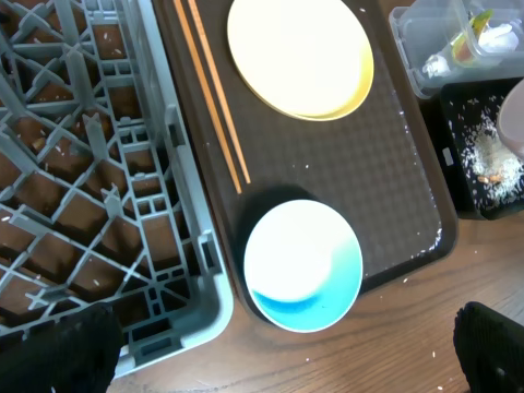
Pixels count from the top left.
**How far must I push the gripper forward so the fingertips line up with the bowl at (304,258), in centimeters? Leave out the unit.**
23.3

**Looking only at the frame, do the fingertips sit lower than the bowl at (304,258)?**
Yes.

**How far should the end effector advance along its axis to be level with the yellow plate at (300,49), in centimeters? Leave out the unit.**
38.8

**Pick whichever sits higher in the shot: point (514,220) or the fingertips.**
Point (514,220).

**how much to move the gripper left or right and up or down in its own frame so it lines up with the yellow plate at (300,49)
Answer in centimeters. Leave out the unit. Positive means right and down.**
[2.1, -4.4]

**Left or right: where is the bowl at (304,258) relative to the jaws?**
right

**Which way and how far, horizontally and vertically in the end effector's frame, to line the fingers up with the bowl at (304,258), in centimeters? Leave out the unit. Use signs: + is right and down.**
[2.2, 14.8]

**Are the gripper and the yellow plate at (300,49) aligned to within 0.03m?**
No.

